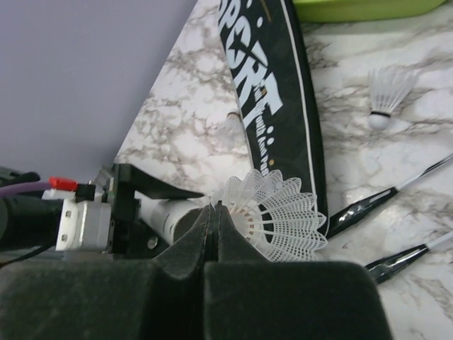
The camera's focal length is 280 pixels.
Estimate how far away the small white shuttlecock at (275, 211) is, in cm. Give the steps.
Physical span ≈ 6.4 cm
Edges: (244, 180), (315, 251)
Apparent span = sqrt((315 - 244)^2 + (251 - 180)^2) = 100 px
Depth = focal length * physical span / apparent span = 280 * 6.4 / 100 = 17.9 cm
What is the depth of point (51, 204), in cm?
31.3
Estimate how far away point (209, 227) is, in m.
0.105
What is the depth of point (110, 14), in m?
0.732
